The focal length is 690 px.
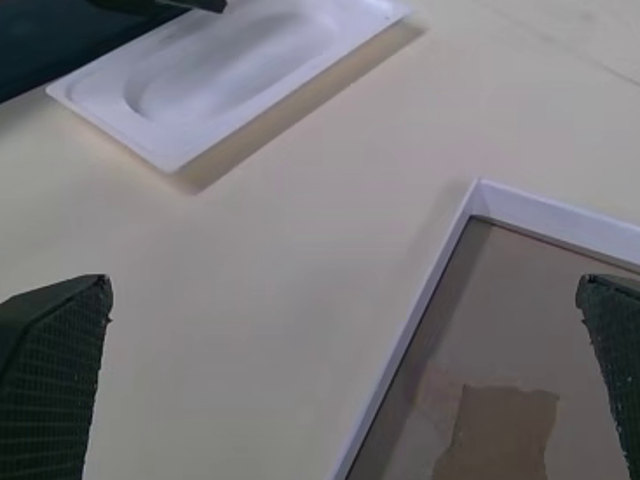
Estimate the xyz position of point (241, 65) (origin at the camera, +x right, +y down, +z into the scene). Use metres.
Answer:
(-0.039, -0.085, 0.336)

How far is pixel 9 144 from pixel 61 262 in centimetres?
8.0

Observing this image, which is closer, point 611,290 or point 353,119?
point 611,290

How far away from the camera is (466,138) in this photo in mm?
297

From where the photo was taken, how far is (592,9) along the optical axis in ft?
1.189

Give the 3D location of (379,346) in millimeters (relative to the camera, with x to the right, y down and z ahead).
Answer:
(19, 35, 226)

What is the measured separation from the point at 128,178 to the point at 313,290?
0.321ft

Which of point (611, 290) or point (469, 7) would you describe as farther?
point (469, 7)

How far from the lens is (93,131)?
0.304m

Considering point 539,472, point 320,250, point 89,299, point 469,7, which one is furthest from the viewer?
point 469,7

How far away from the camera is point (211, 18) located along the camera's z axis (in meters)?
0.365

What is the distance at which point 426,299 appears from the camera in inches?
9.30

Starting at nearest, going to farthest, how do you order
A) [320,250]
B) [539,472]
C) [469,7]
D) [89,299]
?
[89,299]
[539,472]
[320,250]
[469,7]

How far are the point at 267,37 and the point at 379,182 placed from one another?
120mm

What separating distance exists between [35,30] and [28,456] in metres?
0.321

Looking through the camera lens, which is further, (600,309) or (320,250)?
(320,250)

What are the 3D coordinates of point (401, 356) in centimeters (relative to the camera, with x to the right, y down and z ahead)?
(2.6, 3.8, 22.3)

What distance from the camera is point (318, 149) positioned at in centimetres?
29.5

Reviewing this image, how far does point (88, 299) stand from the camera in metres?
0.094

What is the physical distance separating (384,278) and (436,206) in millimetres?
42

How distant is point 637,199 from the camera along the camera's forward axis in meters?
0.269

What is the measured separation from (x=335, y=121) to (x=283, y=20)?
8.8cm

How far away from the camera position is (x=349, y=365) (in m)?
0.222
